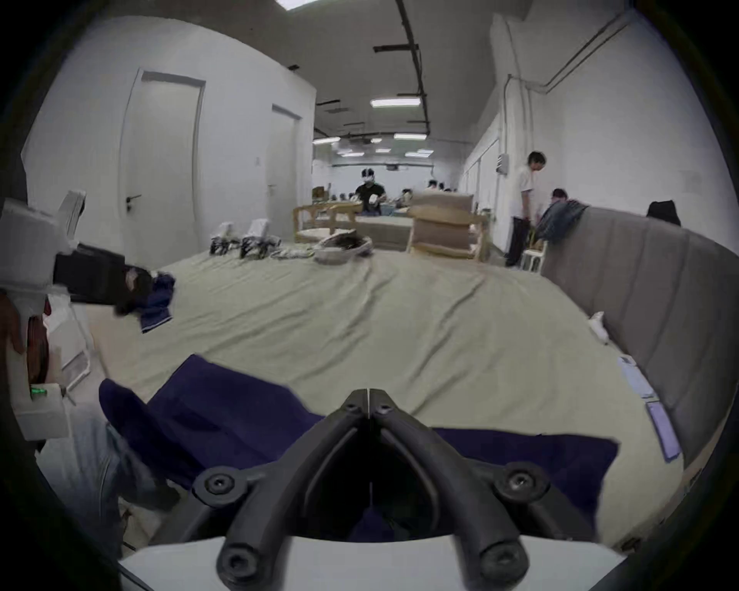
Operator: distance from the spot at pixel (352,214) to the spot at pixel (238,170) (m)? Roughly is fine.
Robot: 1.8
Operator: the spot at pixel (199,291) further from lens than the spot at pixel (488,158)
Robot: no
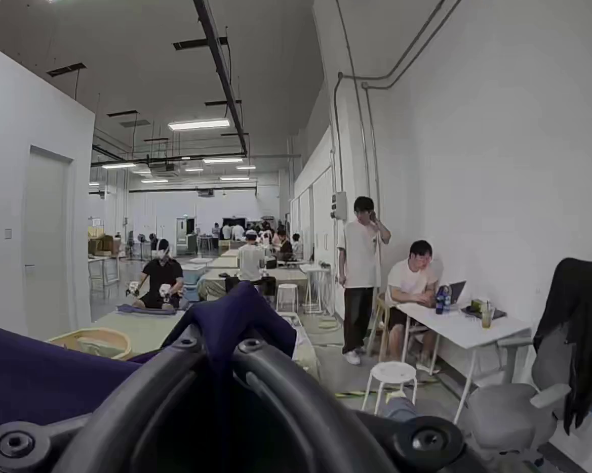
Operator: distance from the spot at pixel (344,351) to the spot at pixel (320,313) (m)? Roughly is fine.
Robot: 1.7
Operator: the spot at pixel (196,214) further from lens than the spot at pixel (344,351)
Robot: yes
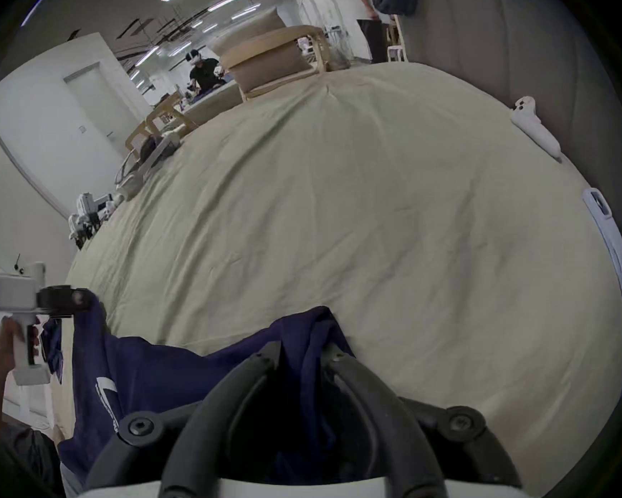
Operator: distance from the spot at pixel (221,139) to the spot at pixel (279,144) (m)? Roughly is fine.
Robot: 0.2
Operator: the spot at pixel (372,148) further from lens than the spot at pixel (162,126)
Robot: no
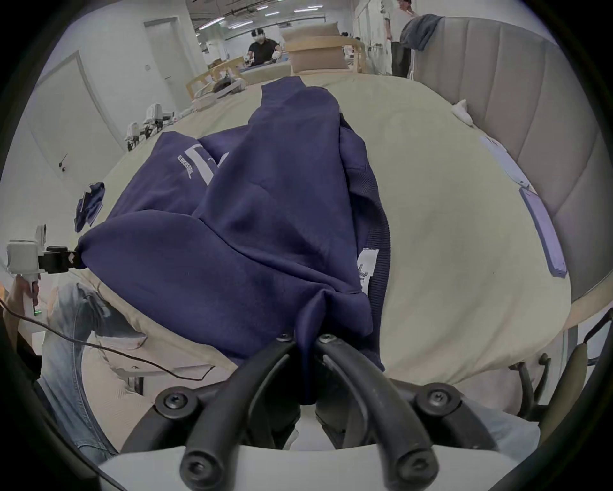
Operator: distance from the spot at pixel (333,195) to the spot at pixel (237,178) (m)? Roughly is fine.
Robot: 0.1
Operator: the spot at pixel (244,201) further from lens than the spot at pixel (425,289)
Robot: yes
